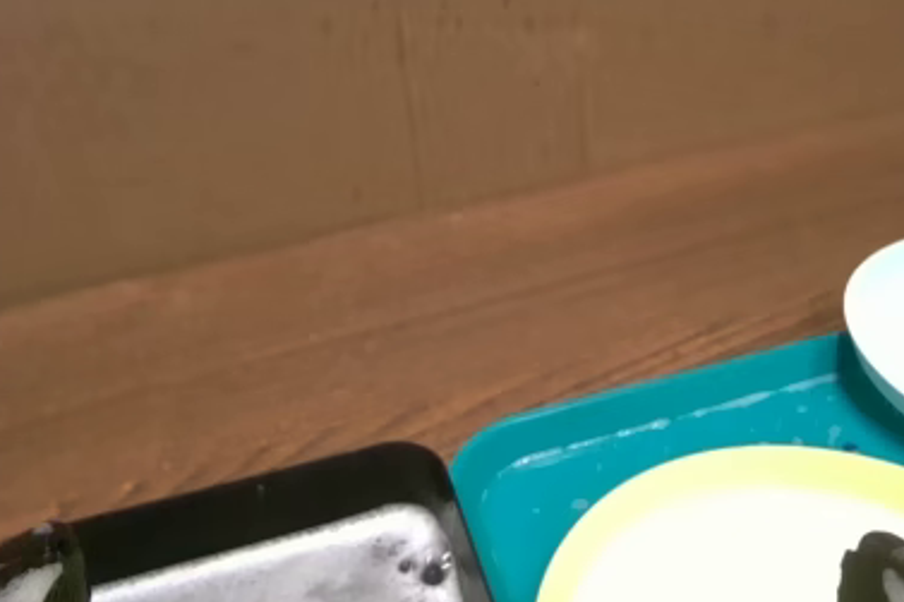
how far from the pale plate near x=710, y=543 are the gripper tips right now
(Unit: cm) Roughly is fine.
24 cm in a straight line.
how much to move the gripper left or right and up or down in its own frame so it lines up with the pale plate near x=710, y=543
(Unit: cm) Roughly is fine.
It's 10 cm right and 15 cm down.
